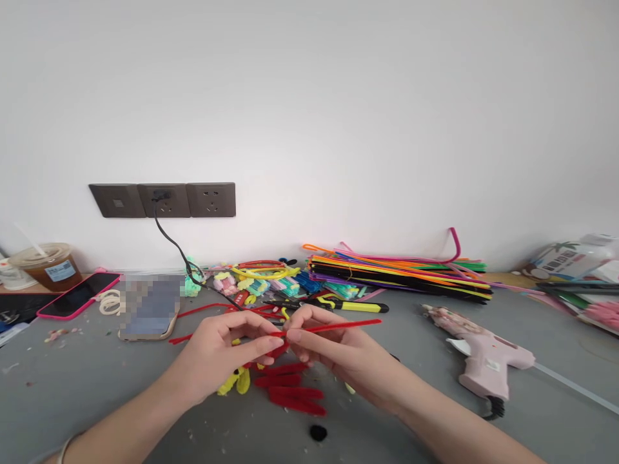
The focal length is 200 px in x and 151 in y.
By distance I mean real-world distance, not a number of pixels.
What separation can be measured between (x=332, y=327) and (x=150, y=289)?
32.9 centimetres

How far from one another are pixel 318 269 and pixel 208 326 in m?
0.22

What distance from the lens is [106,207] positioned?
0.26 meters

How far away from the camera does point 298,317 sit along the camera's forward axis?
0.23m

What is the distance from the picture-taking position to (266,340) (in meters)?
0.20

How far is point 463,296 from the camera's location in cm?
46.8

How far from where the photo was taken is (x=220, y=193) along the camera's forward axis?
0.32 m

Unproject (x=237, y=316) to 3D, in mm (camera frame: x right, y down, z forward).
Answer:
(-74, 123, 206)

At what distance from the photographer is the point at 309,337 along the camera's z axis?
0.21 metres

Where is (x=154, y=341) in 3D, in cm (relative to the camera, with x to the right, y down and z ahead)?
(-21.9, 21.8, 23.7)

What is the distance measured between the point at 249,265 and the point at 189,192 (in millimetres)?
239

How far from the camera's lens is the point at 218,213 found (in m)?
0.34

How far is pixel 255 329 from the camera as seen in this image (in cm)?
22.6

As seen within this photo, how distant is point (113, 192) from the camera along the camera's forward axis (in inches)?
10.06

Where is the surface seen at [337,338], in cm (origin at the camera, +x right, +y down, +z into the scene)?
(2.8, 15.3, 24.5)

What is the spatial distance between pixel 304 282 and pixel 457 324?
8.32 inches

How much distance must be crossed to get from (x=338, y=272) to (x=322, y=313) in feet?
0.47
